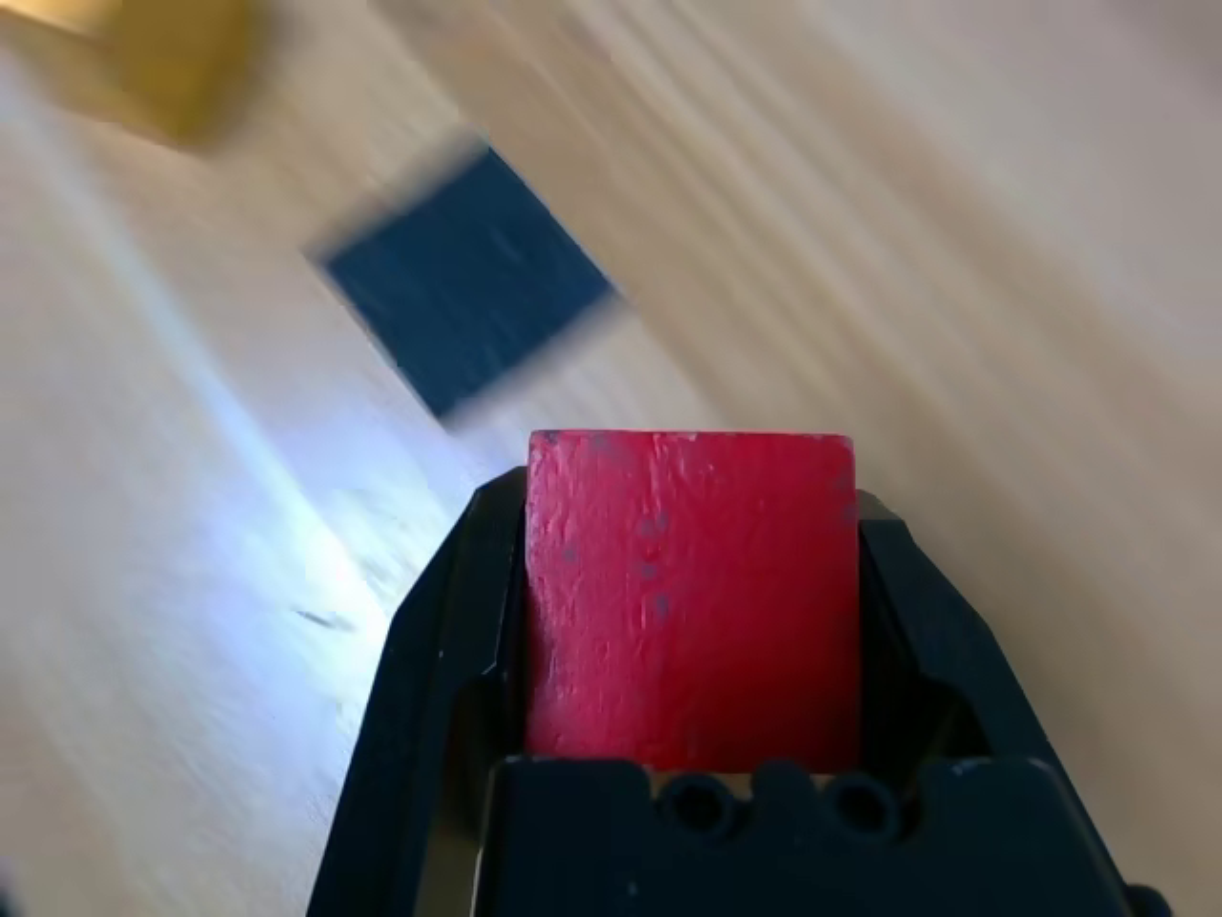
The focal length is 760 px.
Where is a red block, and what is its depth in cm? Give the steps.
Location: (692, 595)
Endpoints: (529, 601), (858, 601)
Size in pixels = 858 - 529 = 329 px
True size ≈ 4.4 cm
Distance from the camera = focal length * true size / size in pixels = 760 * 4.4 / 329 = 10.2 cm
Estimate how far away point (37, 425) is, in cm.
16.4
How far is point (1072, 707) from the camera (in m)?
0.139
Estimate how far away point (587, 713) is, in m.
0.096
